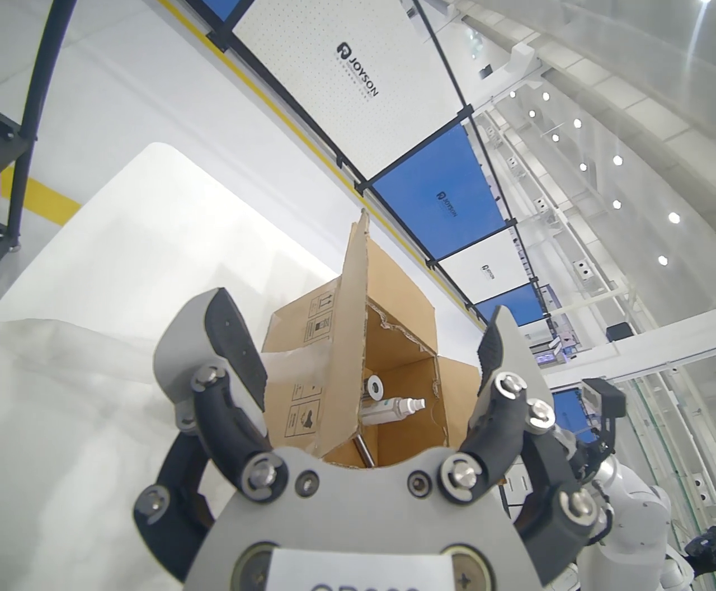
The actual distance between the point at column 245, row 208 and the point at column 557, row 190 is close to 7.939 meters.
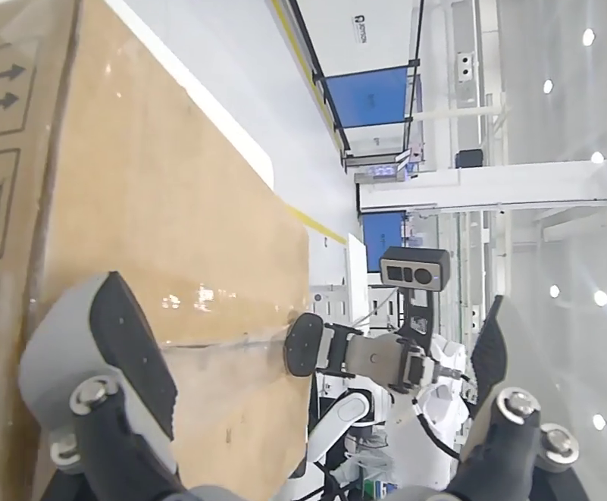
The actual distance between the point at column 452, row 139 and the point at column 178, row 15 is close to 5.466 meters.
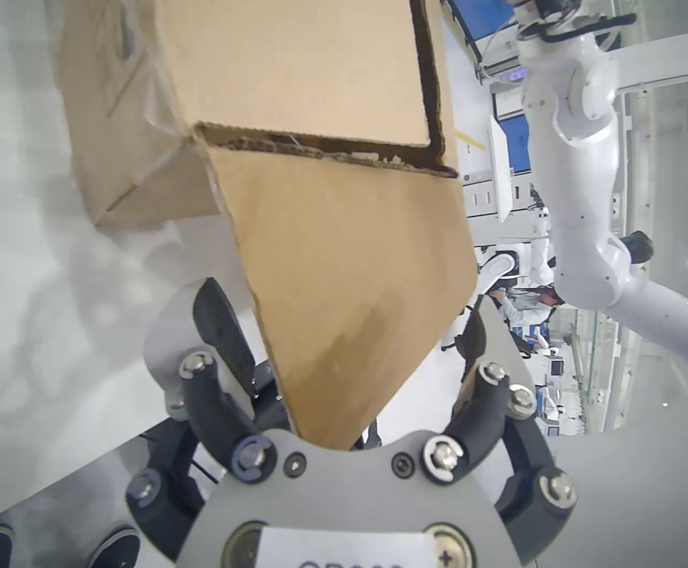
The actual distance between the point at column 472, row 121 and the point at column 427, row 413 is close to 3.965 meters.
